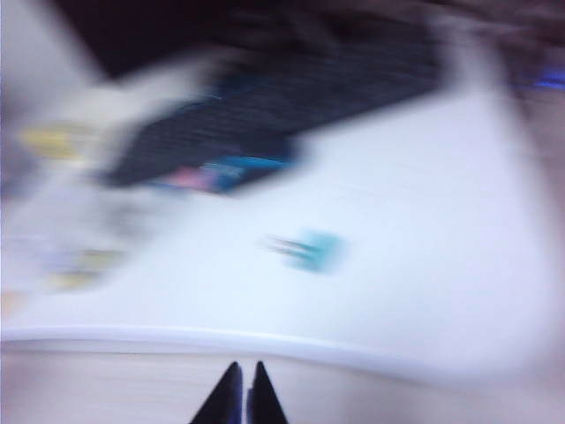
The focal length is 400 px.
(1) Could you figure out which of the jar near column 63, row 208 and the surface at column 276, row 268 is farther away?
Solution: The jar near column 63, row 208.
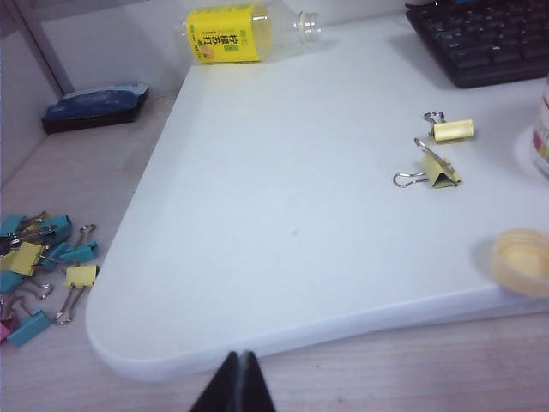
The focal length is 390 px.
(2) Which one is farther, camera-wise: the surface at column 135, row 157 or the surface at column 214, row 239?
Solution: The surface at column 135, row 157.
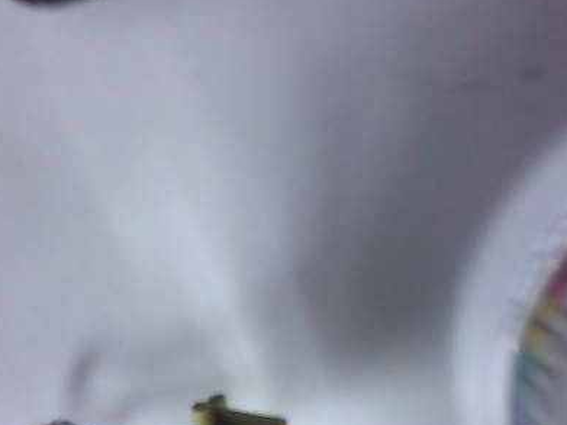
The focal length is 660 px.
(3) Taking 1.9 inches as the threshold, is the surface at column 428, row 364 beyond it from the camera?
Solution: Yes.
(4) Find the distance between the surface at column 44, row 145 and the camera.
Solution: Approximately 4.5 inches.
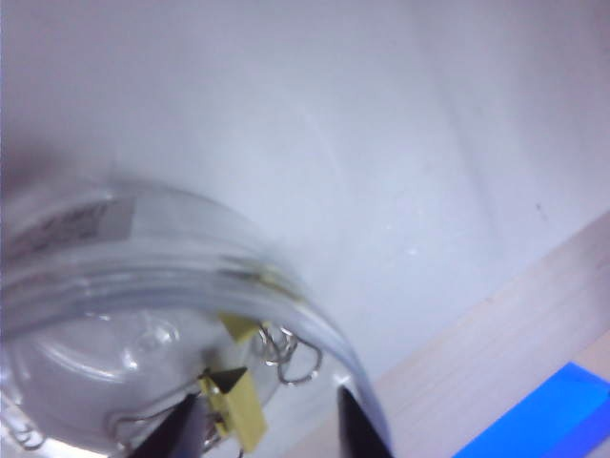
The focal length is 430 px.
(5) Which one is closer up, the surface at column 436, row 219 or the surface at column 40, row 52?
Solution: The surface at column 40, row 52.
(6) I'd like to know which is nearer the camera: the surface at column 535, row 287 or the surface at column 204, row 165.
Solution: The surface at column 204, row 165.
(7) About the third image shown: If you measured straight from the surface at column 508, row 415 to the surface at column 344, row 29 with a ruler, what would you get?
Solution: Approximately 2.9 inches.
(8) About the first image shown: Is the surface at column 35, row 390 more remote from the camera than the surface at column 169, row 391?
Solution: Yes.
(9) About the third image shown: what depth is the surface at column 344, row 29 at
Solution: Approximately 4.3 inches.
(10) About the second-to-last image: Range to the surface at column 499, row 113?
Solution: Approximately 4.3 inches.
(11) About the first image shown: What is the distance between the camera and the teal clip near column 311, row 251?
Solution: Approximately 10.4 inches.
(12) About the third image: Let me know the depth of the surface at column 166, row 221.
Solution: Approximately 4.6 inches.
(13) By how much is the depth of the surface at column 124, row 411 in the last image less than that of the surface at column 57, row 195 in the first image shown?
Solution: 19.2 inches.
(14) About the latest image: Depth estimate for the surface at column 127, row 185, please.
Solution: Approximately 4.7 inches.
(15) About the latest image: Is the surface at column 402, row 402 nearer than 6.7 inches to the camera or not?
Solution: No.
